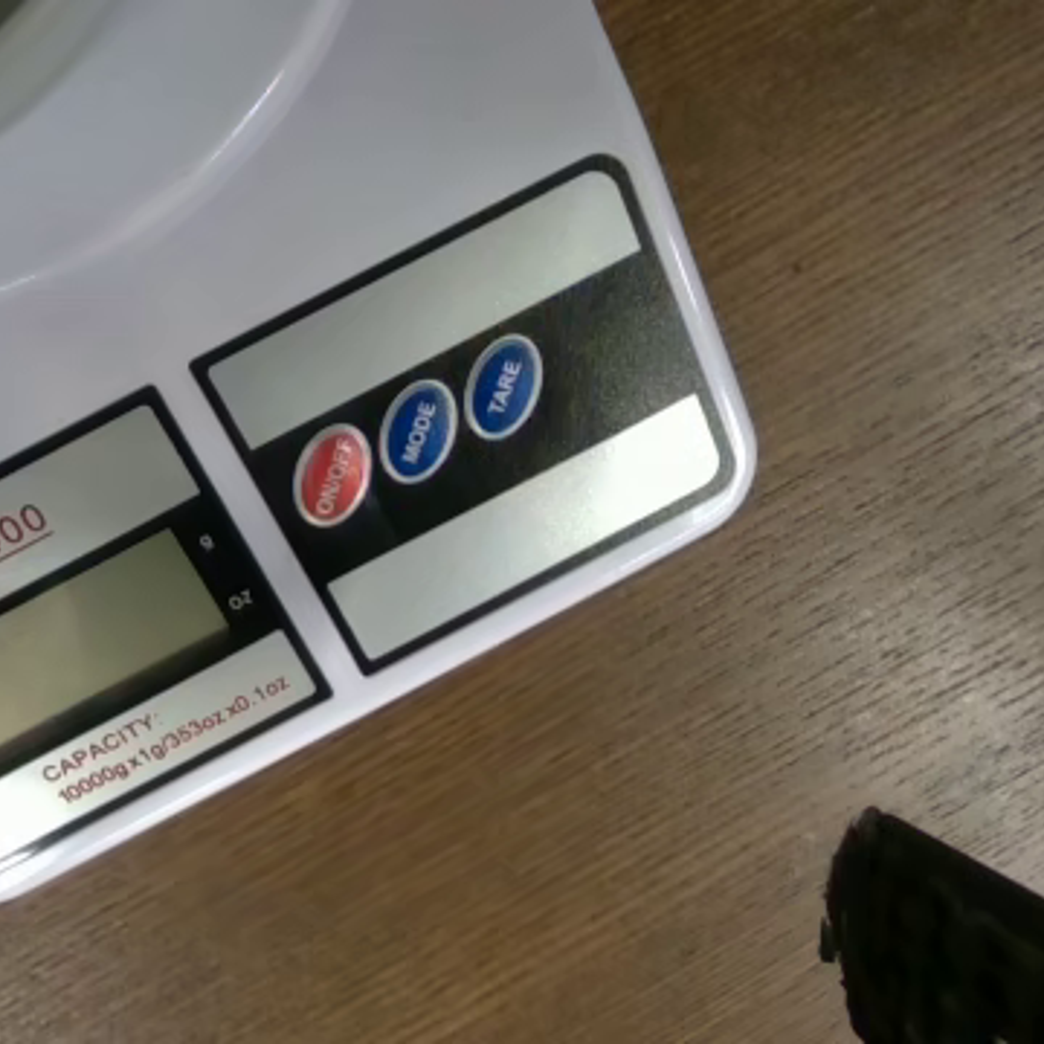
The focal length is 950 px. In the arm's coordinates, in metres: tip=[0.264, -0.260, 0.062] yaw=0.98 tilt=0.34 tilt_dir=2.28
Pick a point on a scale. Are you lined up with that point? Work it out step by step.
Scale: at (433, 581)
Going straight down, the gripper lands at: (368, 687)
Gap right in the picture ≈ 0.010 m
Gap up in the picture ≈ 0.018 m
Picture right, in the arm's axes = (cos(yaw), sin(yaw)) = (cos(0.98), sin(0.98)) = (0.557, 0.830)
Picture up, in the arm's axes = (-sin(yaw), cos(yaw)) = (-0.830, 0.557)
Move = gap right · picture right + gap up · picture up = 0.010 · (0.557, 0.830) + 0.018 · (-0.830, 0.557) = (-0.009, 0.018) m
New position = tip + move = (0.264, -0.260) + (-0.009, 0.018) = (0.255, -0.242) m
Distance to move = √((-0.009)² + 0.018²) = 0.02012 m
Lined up (within 0.02 m)? 0.02012 ≥ 0.02, so no
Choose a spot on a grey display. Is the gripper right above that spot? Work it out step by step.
Grey display: at (44, 653)
Going straight down, the gripper lands at: (368, 687)
Gap right in the picture ≈ -0.049 m
Gap up in the picture ≈ 0.008 m
Picture right, in the arm's axes = (cos(yaw), sin(yaw)) = (cos(0.98), sin(0.98)) = (0.557, 0.830)
Picture up, in the arm's axes = (-sin(yaw), cos(yaw)) = (-0.830, 0.557)
Move = gap right · picture right + gap up · picture up = -0.049 · (0.557, 0.830) + 0.008 · (-0.830, 0.557) = (-0.034, -0.036) m
New position = tip + move = (0.264, -0.260) + (-0.034, -0.036) = (0.230, -0.296) m
Distance to move = √((-0.034)² + (-0.036)²) = 0.050 m
Lined up (within 0.02 m)? 0.050 ≥ 0.02, so no
